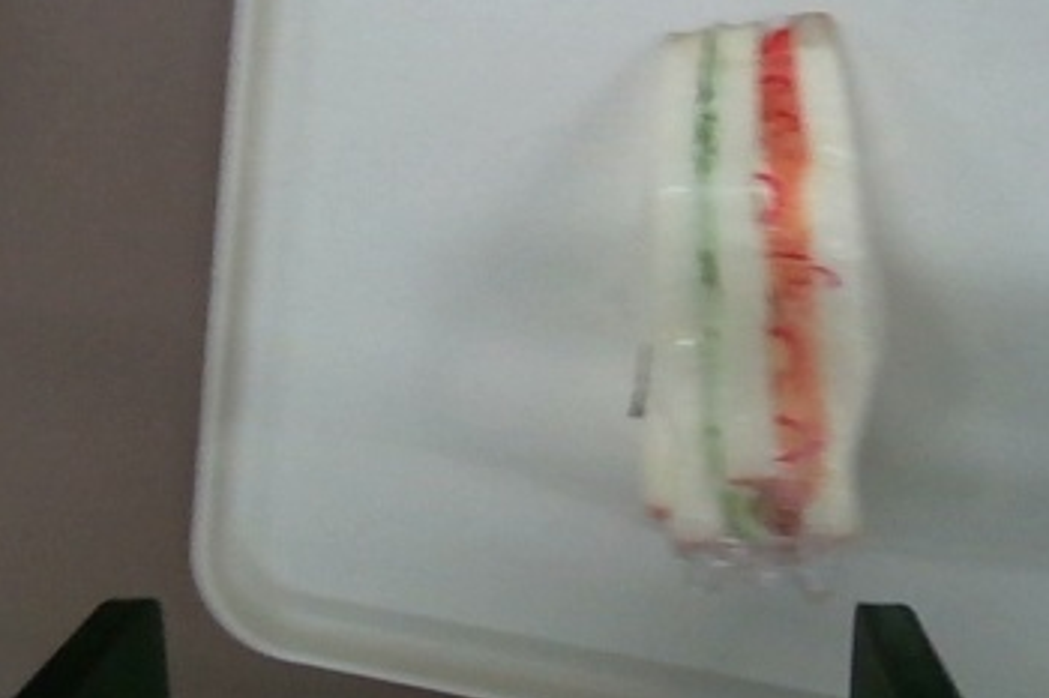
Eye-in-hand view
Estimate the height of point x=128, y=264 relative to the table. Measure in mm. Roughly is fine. 0 mm
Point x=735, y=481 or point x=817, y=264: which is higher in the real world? Point x=735, y=481
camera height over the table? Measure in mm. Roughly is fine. 337 mm
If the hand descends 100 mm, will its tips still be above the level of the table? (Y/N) Y
